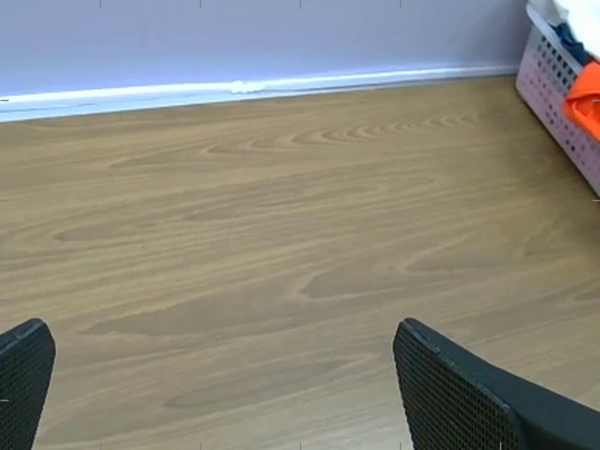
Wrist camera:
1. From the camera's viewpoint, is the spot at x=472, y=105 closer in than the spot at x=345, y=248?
No
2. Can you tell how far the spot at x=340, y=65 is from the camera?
Roughly 71.1 cm
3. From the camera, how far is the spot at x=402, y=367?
Roughly 14.6 cm
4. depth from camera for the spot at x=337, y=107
Roughly 68.5 cm
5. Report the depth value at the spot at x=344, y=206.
Roughly 60.3 cm
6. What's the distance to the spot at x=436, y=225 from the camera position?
Roughly 62.0 cm
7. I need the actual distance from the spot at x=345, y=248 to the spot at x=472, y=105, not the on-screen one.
Roughly 28.4 cm
